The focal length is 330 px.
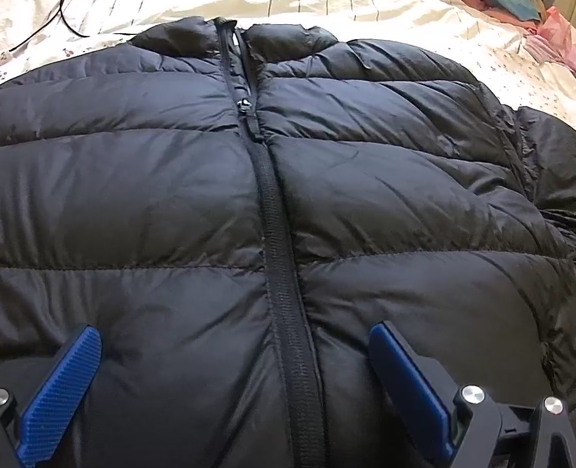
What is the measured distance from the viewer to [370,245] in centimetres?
16.1

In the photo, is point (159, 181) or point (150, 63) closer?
point (159, 181)

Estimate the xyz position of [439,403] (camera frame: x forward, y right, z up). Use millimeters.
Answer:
(73, 42, -44)

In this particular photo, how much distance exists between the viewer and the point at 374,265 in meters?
0.154

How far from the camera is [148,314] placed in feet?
0.377

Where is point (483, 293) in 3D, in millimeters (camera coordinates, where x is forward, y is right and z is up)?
(145, 101, -29)

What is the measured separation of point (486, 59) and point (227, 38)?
54.4cm

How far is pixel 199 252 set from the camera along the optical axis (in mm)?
141

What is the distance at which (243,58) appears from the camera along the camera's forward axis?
30.2 centimetres

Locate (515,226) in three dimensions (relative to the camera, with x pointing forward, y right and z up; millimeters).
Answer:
(200, 169, 6)

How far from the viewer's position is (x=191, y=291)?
0.127m

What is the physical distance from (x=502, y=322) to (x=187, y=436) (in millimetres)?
149

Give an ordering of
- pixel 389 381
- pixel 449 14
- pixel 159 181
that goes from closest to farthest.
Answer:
pixel 389 381 → pixel 159 181 → pixel 449 14

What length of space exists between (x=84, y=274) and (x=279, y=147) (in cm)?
13.7

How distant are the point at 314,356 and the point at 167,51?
309 mm

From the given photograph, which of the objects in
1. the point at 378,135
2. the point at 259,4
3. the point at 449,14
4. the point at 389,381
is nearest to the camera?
the point at 389,381

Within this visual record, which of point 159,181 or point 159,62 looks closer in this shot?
point 159,181

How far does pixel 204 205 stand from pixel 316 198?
0.059m

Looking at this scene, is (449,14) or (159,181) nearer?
(159,181)

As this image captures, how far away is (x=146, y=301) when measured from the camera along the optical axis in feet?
0.390

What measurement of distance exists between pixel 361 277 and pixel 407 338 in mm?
36

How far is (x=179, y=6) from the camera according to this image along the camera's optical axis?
17.86 inches

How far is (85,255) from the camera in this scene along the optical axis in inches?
4.85
